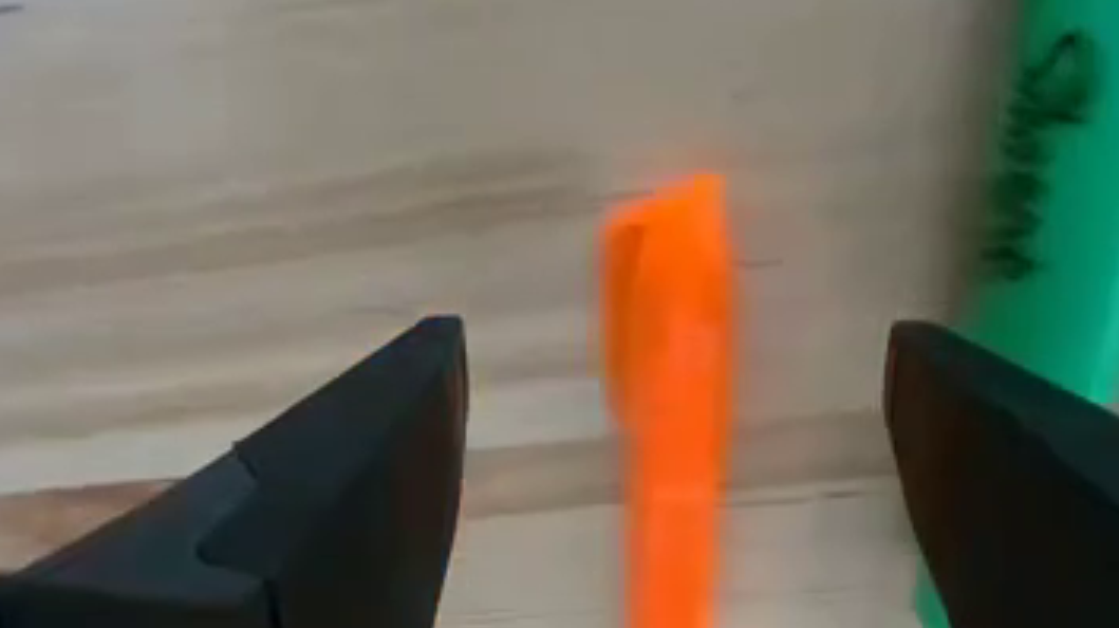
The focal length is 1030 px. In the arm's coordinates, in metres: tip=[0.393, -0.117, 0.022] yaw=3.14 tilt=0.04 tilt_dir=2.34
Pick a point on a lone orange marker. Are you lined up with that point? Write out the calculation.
Lone orange marker: at (667, 423)
Where the gripper would land: (691, 353)
Offset right in the image ≈ -0.002 m
Offset up in the image ≈ -0.009 m
Image right, in the arm's axes = (cos(yaw), sin(yaw)) = (cos(3.14), sin(3.14)) = (-1.000, 0.002)
Image up, in the arm's axes = (-sin(yaw), cos(yaw)) = (-0.002, -1.000)
Move = offset right × image right + offset up × image up = -0.002 × (-1.000, 0.002) + (-0.009) × (-0.002, -1.000) = (0.002, 0.009) m
Target = tip + move = (0.393, -0.117) + (0.002, 0.009) = (0.395, -0.108) m
Distance to move = √(0.002² + 0.009²) = 0.009 m
Lined up (within 0.02 m)? 0.009 < 0.02, so yes
